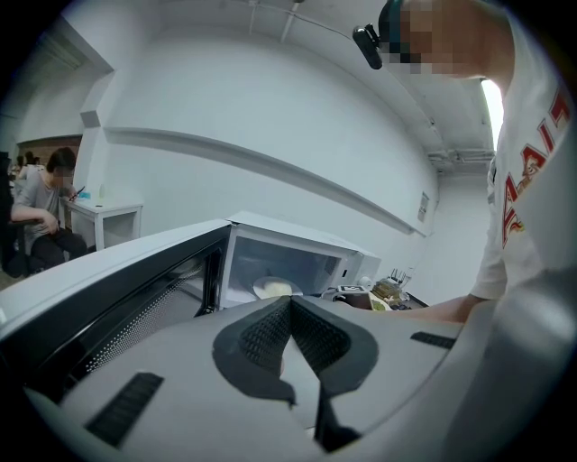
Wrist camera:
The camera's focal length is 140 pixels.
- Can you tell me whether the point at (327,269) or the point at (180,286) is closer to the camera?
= point at (180,286)
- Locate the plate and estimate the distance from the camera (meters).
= (262,288), 0.38 m
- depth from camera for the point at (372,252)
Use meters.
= 1.89
